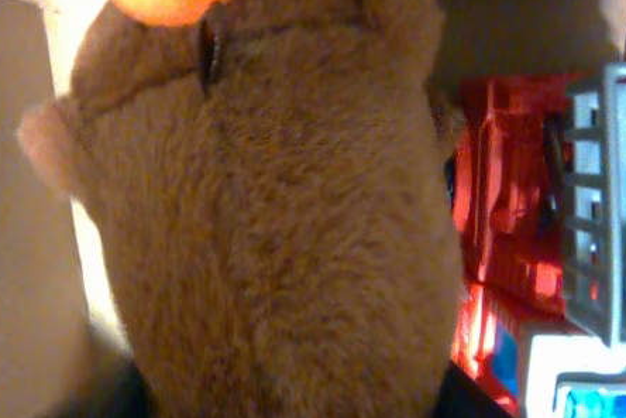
[request] Depth of the brown plush at [255, 182] from the viewer? [millimetres]
[reply] 63
[request] what correction lines the end effector up with the brown plush at [255, 182]? horizontal and vertical
[millimetres] Use signs: + is right and down.
[reply] -4, -46
